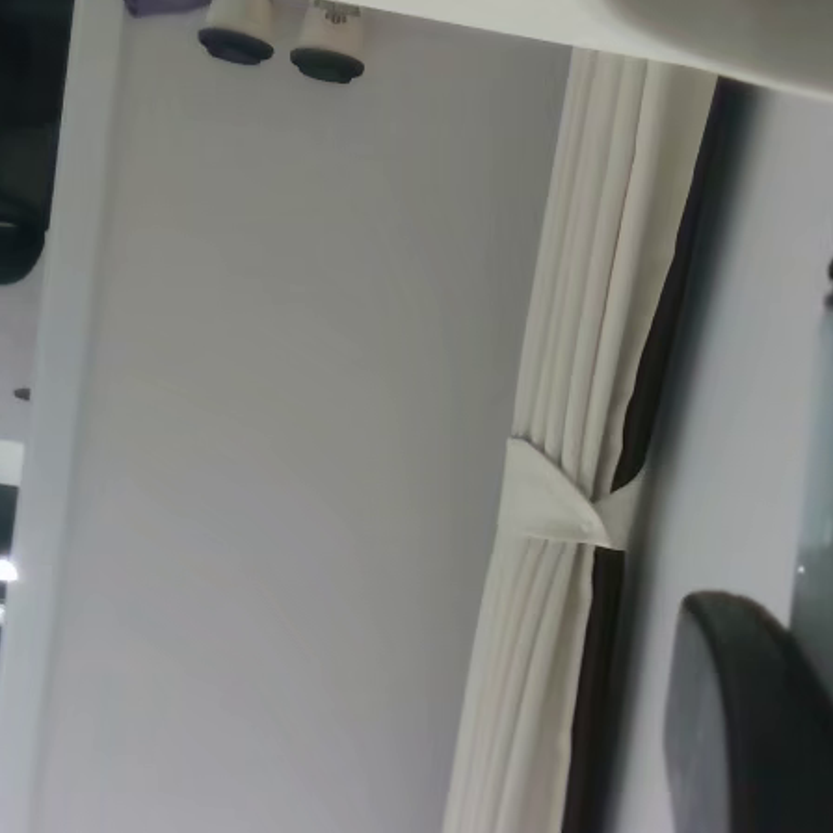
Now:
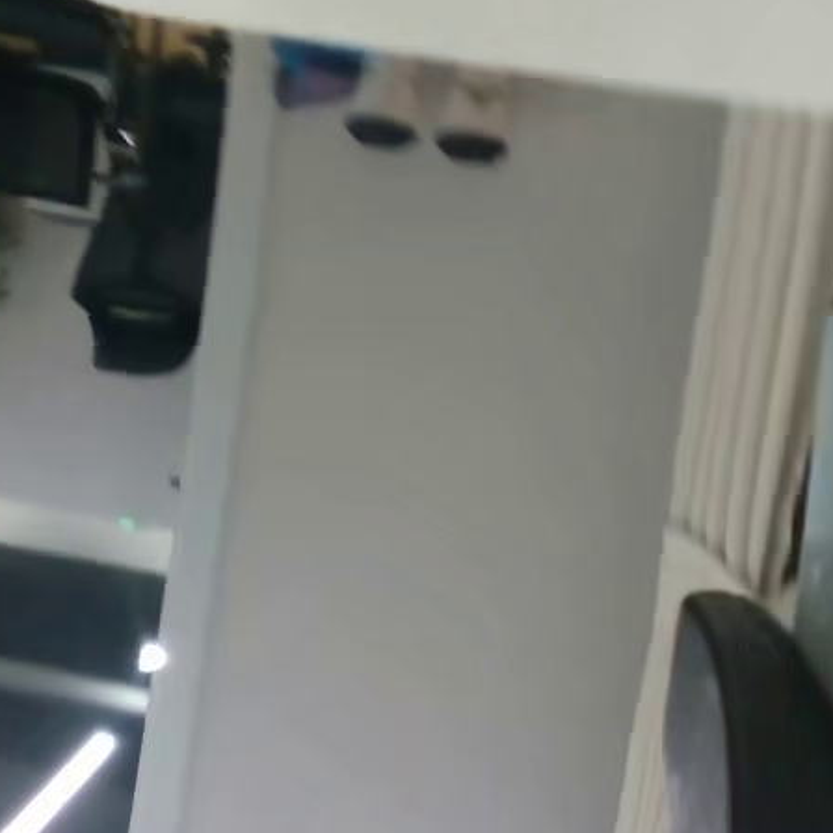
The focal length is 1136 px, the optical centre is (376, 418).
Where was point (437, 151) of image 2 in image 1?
[292, 70]
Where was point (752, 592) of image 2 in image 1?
[585, 503]
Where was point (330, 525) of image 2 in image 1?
[187, 444]
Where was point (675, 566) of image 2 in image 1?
[518, 479]
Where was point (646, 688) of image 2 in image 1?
[489, 593]
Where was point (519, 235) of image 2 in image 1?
[373, 157]
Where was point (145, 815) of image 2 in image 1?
[6, 729]
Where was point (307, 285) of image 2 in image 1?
[161, 203]
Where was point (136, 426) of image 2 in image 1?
out of view
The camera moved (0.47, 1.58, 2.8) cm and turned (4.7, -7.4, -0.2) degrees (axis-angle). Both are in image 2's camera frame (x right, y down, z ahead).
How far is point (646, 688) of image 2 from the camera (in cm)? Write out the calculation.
In image 1: (489, 593)
Lens distortion: small
Without the rotation = (489, 593) rotated by (-4.7, 7.4, 0.2) degrees = (642, 696)
Disparity in y = 696 - 688 = 8 px, too small to triangulate
Estimated depth ≈ 108.5 cm
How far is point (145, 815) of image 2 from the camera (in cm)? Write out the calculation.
In image 1: (6, 729)
Lens distortion: small
Without the rotation = (6, 729) rotated by (-4.7, 7.4, 0.2) degrees = (154, 819)
Disparity in x = 154 - 145 = 9 px, too small to triangulate
Estimated depth ≈ 120.6 cm
